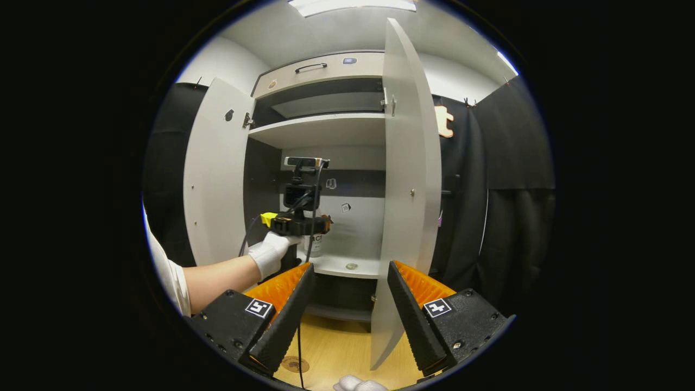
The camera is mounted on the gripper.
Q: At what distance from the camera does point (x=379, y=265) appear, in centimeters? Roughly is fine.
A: Approximately 52 cm.
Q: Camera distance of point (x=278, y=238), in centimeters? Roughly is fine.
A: Somewhere near 32 cm.
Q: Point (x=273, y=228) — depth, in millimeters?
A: Close to 321 mm.
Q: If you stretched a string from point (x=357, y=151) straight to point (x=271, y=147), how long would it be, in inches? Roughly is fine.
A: They're about 15 in apart.
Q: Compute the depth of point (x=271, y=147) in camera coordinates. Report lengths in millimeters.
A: 632 mm, roughly.
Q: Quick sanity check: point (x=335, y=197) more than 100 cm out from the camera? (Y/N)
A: N
